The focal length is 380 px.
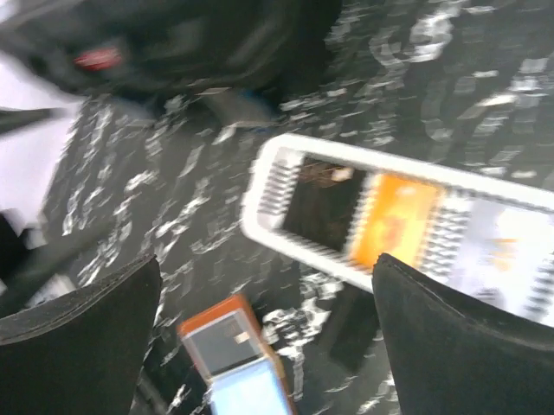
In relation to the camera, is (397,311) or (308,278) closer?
(397,311)

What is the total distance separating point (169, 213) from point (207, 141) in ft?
0.378

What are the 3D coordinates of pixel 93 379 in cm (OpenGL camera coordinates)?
(-4.5, -4.2, -9.0)

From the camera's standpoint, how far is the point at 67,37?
340 millimetres

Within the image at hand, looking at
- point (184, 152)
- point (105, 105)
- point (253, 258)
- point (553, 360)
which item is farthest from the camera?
point (105, 105)

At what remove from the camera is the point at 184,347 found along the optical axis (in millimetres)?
477

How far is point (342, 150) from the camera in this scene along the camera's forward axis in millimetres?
362

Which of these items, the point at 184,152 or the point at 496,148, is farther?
the point at 184,152

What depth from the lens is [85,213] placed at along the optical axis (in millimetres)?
651

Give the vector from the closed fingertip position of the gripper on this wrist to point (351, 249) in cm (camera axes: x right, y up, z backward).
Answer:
(7.4, -1.9, -20.1)

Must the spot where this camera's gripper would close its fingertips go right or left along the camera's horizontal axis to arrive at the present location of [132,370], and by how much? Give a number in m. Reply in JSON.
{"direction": "left", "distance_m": 0.041}

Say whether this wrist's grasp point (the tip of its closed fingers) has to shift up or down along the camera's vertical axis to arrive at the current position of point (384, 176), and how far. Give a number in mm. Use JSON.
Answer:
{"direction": "up", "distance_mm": 48}

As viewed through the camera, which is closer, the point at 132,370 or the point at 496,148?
the point at 132,370

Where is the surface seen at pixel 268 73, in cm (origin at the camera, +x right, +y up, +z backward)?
(-0.7, 11.7, -33.0)

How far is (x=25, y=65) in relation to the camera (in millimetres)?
419

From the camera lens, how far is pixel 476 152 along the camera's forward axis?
1.015 ft

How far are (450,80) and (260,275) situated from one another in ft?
0.879

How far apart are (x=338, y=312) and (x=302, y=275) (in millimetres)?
53

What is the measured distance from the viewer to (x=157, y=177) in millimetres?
545

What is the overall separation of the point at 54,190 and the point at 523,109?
766 mm

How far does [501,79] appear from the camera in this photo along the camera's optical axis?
1.000 ft

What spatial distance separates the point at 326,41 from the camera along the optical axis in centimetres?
40.3

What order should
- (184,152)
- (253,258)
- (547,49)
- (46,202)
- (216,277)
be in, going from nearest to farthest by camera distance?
(547,49) → (253,258) → (216,277) → (184,152) → (46,202)

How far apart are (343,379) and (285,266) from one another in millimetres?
124

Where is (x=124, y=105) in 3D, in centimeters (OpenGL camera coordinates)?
(-24.5, 16.4, -59.6)

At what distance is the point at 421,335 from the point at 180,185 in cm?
45.3

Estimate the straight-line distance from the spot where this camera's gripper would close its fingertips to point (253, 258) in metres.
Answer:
0.284
